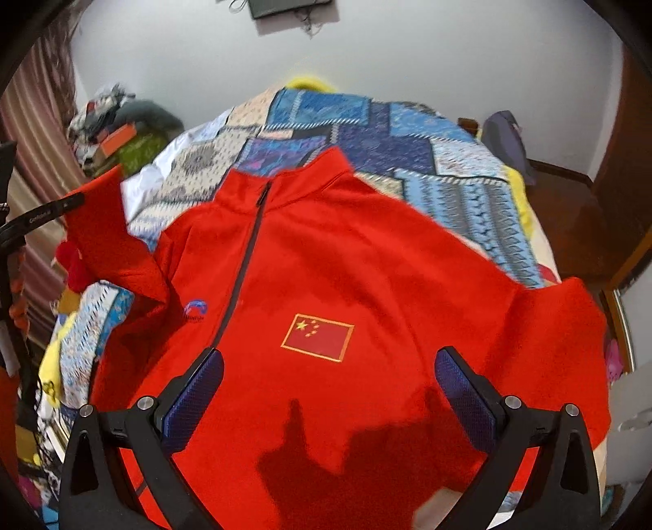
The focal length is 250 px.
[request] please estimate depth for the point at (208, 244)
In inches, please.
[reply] Approximately 13.1 in.
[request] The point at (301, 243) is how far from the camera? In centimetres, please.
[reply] It's roughly 26.5 cm from the lens.
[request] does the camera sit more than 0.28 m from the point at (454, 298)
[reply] Nope.
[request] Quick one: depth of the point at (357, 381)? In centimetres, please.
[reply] 19.0 cm or so.
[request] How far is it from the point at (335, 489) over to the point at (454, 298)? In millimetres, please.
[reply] Roughly 188 mm.
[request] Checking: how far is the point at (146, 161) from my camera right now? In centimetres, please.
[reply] Maybe 114.5 cm.
